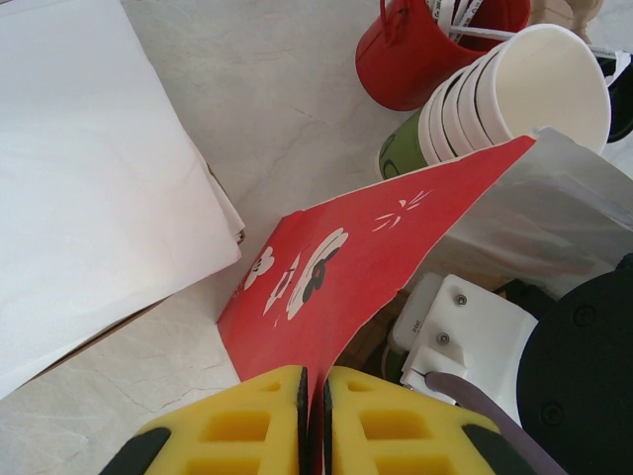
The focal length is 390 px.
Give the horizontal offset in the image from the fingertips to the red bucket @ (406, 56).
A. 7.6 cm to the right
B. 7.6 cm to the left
A
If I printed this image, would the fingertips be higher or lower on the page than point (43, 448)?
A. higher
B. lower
A
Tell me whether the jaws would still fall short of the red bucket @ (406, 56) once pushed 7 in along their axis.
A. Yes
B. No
A
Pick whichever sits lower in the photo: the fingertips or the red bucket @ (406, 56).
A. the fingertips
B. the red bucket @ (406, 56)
A
